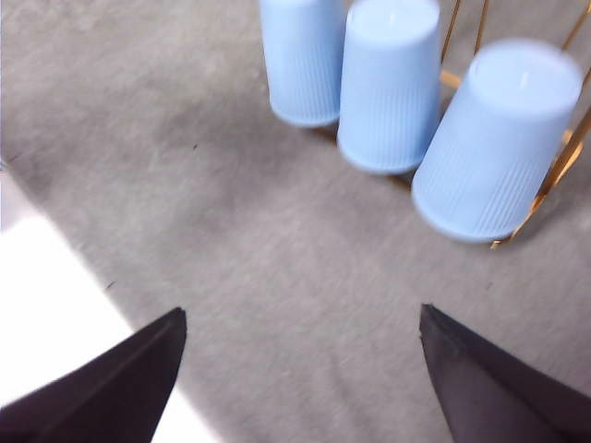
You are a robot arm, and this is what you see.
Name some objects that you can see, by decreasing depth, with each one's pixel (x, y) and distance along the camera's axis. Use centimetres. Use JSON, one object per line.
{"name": "light blue plastic cup", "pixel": [303, 40], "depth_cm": 29.4}
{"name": "light blue plastic cup", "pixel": [390, 95], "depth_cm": 26.8}
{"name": "light blue plastic cup", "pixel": [482, 171], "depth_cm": 23.8}

